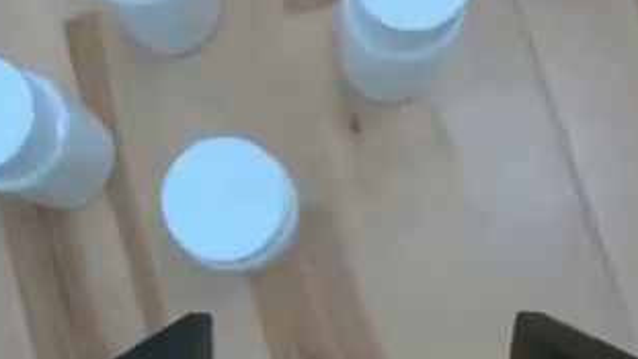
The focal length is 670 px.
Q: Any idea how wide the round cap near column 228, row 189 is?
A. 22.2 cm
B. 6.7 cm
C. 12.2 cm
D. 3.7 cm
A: D
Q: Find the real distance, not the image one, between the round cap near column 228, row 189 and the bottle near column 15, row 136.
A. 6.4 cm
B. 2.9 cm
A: A
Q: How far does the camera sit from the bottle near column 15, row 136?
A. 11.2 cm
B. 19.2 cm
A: B
